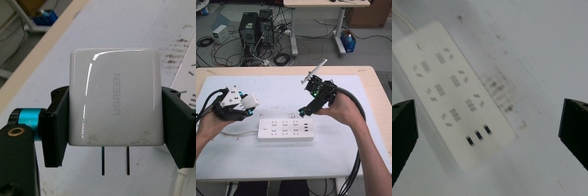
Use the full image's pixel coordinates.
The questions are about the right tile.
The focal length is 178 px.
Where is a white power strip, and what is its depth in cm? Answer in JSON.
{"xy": [454, 91], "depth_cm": 24.9}
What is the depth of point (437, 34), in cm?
27.2
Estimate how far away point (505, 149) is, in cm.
25.6
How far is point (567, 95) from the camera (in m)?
0.276
